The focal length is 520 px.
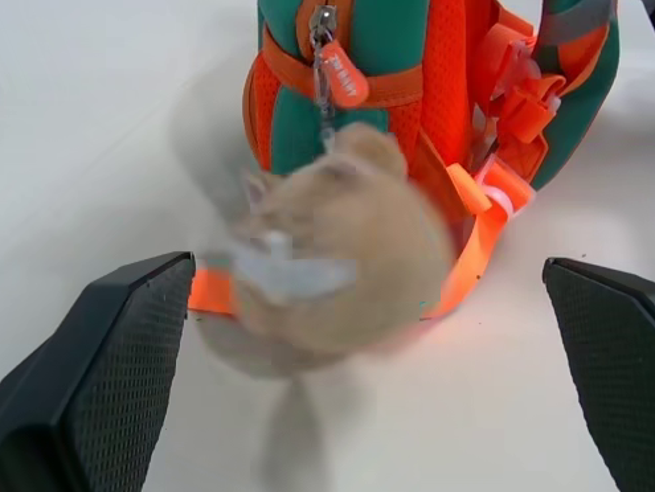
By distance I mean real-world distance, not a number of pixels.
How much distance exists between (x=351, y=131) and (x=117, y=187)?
0.15 meters

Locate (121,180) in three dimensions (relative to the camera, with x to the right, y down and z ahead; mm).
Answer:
(-106, -34, 270)

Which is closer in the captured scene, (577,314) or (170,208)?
(577,314)

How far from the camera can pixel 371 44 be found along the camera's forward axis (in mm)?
171

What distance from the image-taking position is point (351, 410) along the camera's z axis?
186 mm

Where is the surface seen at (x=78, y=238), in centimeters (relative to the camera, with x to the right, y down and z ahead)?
(-11.2, -0.3, 23.6)

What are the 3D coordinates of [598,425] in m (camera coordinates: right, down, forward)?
(0.044, 0.029, 0.084)

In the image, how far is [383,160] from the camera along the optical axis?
6.35 inches

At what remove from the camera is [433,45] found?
179mm

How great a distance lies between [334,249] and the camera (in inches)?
5.42

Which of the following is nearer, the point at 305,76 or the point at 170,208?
the point at 305,76

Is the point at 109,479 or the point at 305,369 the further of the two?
the point at 305,369

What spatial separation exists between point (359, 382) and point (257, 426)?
4.0cm

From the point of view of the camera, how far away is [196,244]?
0.791 ft

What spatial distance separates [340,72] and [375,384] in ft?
0.37

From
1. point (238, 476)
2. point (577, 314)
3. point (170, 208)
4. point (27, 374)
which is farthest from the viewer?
point (170, 208)

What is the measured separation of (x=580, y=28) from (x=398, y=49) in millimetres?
80

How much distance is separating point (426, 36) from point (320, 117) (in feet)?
0.15

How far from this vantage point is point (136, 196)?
26.2 centimetres

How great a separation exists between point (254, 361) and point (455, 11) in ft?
0.48

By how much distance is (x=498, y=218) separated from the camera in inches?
8.77

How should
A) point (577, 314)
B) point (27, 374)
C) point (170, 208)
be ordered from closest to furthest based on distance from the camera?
point (27, 374), point (577, 314), point (170, 208)

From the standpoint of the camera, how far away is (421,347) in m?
0.21
